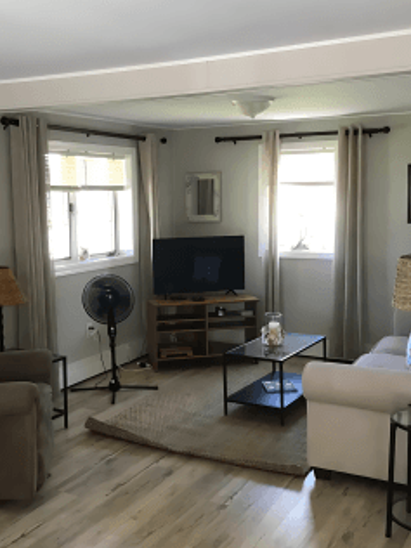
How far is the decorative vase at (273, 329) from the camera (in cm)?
502.7
